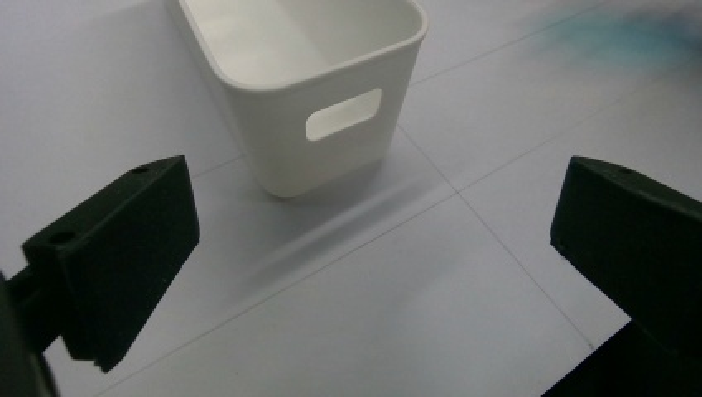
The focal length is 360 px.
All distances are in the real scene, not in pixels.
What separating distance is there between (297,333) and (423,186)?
0.378 feet

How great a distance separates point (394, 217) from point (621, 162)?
0.164 m

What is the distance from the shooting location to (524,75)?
0.931 feet

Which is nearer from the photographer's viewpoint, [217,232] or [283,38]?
[217,232]

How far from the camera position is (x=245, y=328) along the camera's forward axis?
180mm

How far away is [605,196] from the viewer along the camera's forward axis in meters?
0.073

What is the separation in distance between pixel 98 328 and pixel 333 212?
0.161 metres

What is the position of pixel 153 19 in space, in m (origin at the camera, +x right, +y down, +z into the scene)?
(-0.169, -0.154, 0.304)

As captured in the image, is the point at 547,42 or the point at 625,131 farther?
the point at 547,42

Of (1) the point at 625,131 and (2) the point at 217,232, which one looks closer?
(2) the point at 217,232

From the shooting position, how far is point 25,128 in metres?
0.238

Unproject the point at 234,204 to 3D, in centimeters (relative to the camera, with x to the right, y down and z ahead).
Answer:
(-7.0, 0.3, 21.6)

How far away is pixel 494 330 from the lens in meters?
0.184

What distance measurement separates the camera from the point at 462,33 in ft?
1.011

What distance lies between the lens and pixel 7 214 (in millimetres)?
205

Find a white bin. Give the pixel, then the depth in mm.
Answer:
(320, 91), 147 mm

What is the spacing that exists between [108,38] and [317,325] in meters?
0.284

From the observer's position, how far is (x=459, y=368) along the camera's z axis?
17.4 cm
